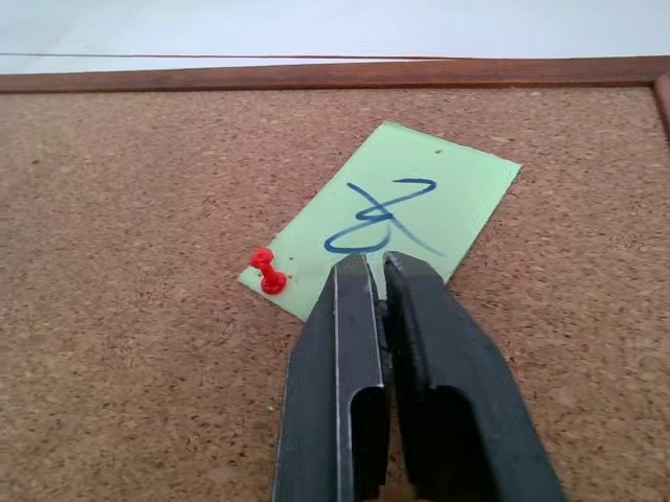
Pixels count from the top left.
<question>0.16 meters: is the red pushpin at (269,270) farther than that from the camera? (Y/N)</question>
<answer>N</answer>
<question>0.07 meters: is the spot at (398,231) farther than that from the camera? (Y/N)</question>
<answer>Y</answer>
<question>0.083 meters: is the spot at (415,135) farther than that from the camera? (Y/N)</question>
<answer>Y</answer>
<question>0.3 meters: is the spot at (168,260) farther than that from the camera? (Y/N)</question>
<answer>N</answer>
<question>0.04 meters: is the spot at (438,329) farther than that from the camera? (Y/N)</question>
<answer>Y</answer>
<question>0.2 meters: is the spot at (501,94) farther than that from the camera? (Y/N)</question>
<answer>N</answer>
